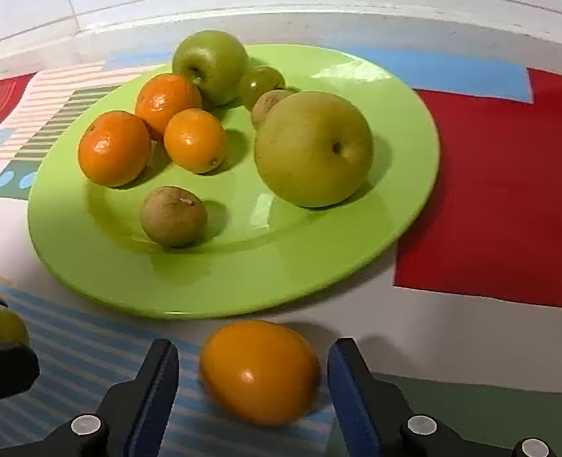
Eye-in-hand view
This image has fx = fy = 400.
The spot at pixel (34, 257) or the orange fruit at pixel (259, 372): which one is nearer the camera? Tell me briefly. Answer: That would be the orange fruit at pixel (259, 372).
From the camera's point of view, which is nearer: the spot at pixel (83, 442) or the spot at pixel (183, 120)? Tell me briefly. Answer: The spot at pixel (83, 442) is the nearer one.
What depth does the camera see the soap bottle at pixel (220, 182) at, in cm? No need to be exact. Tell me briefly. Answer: I can't see the soap bottle here.
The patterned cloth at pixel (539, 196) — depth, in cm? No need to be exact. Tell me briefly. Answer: Close to 17 centimetres.
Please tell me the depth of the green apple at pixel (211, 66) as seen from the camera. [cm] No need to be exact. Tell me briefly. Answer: 22 centimetres from the camera.
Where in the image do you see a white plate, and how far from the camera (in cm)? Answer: I can't answer that: there isn't a white plate in the photo.
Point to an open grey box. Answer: There isn't an open grey box in this view.
